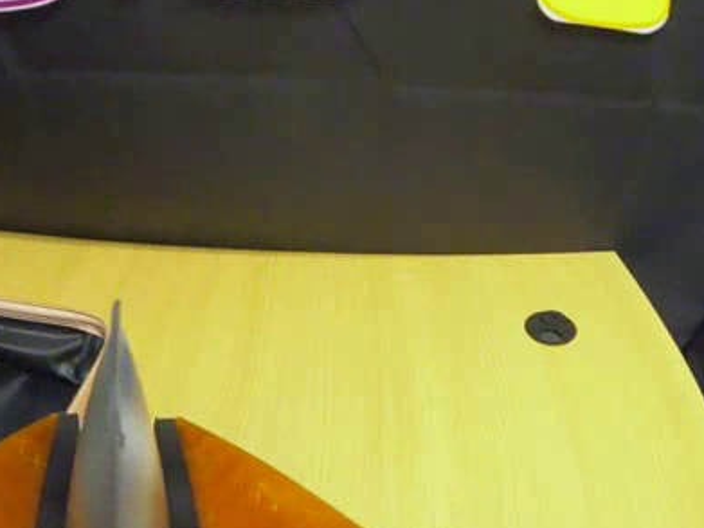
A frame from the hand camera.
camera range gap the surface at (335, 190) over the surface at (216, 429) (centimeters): 15
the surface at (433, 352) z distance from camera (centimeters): 55
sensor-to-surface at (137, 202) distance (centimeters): 57
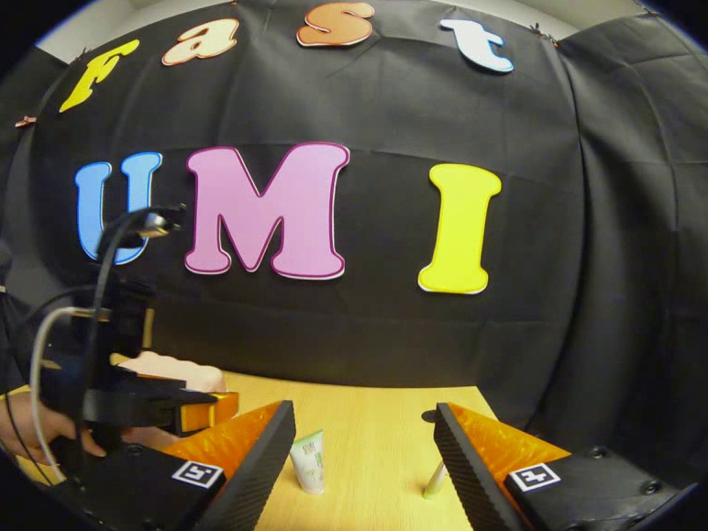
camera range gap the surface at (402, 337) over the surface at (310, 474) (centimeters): 34
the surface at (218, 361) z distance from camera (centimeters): 68
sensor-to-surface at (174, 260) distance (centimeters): 60
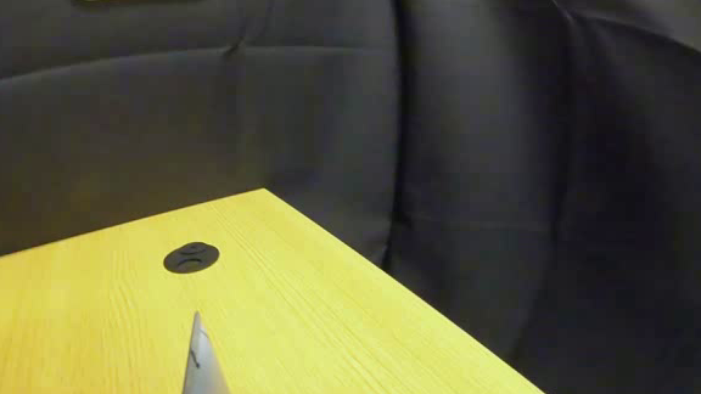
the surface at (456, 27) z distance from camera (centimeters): 51
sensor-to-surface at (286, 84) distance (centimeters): 48
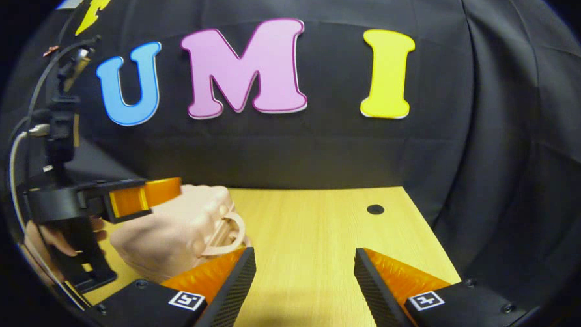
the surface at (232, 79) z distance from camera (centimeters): 53
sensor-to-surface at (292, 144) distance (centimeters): 64
